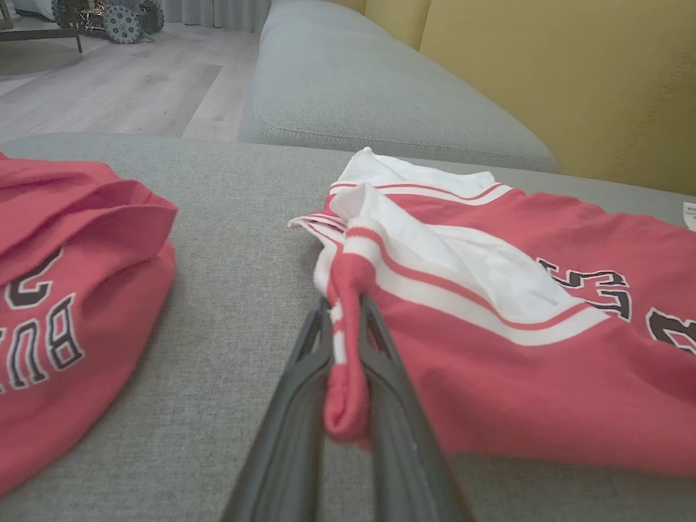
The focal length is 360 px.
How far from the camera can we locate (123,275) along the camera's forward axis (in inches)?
5.70

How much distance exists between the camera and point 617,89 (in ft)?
1.93

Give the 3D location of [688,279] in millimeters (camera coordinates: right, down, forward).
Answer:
(250, 13, 255)

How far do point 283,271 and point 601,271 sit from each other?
21.7 centimetres

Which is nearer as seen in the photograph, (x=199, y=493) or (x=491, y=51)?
(x=199, y=493)

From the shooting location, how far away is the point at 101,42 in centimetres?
209.0

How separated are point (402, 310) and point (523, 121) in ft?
2.77

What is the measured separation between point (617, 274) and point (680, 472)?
0.478ft

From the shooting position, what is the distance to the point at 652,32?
0.54 m

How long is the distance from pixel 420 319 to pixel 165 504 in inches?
4.37

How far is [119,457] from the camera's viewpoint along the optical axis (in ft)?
0.41

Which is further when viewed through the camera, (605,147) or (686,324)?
(605,147)

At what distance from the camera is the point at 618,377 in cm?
15.3

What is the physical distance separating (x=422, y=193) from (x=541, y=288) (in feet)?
0.39

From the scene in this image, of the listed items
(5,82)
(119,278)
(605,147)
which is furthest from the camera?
(5,82)

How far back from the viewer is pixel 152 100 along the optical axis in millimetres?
1466

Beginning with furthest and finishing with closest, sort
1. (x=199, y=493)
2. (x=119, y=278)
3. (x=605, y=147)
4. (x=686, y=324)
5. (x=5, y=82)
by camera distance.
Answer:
(x=5, y=82)
(x=605, y=147)
(x=686, y=324)
(x=119, y=278)
(x=199, y=493)

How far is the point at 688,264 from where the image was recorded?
267mm

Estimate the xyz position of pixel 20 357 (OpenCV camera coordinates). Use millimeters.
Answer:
(-107, 32, 109)

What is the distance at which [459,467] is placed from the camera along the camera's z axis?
142 millimetres

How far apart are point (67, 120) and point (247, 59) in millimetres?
1394

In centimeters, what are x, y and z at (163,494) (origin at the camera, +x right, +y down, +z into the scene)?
(-6.6, 8.3, 11.9)

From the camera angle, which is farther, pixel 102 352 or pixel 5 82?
pixel 5 82
